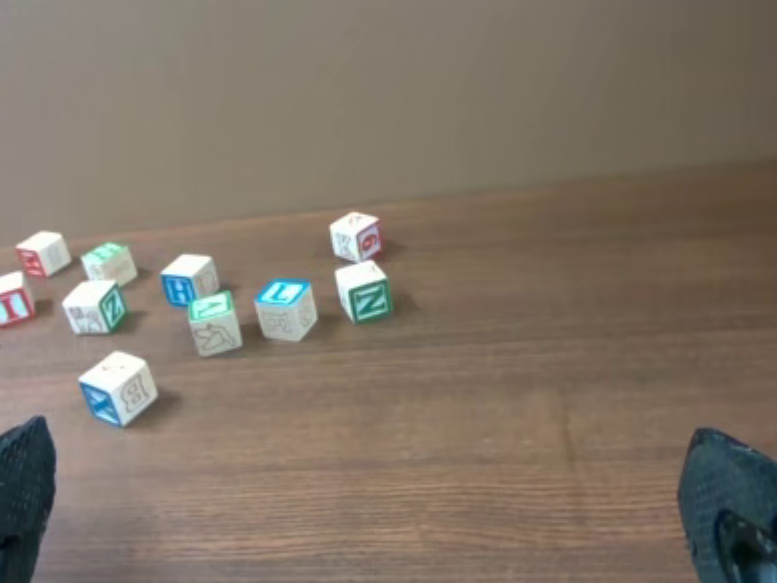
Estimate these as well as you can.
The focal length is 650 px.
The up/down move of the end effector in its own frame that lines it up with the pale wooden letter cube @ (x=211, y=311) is 17 centimeters down.
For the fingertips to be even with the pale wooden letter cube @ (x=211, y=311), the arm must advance 30 centimeters.
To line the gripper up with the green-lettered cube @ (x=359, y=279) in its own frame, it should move 1 centimeter left and 15 centimeters down.
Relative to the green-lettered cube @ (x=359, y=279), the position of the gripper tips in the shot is lower.
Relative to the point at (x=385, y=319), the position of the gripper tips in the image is lower.
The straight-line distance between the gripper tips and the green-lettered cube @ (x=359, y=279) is 36 centimeters.
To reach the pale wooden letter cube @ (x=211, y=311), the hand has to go left.
